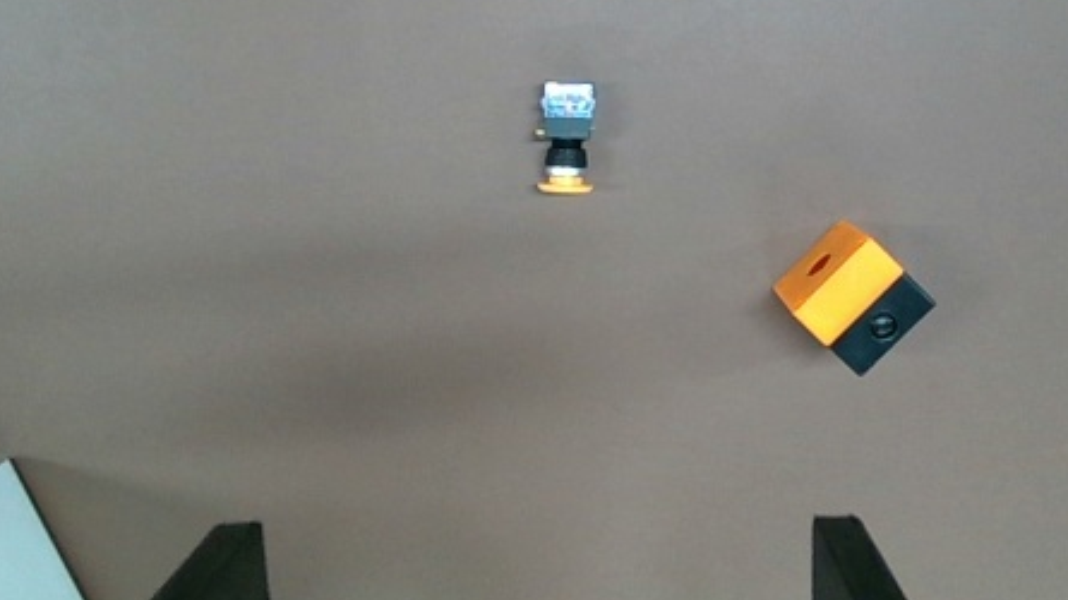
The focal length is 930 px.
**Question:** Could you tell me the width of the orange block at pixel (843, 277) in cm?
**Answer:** approximately 7.0 cm

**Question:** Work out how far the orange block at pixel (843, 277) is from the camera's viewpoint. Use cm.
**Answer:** approximately 60.1 cm

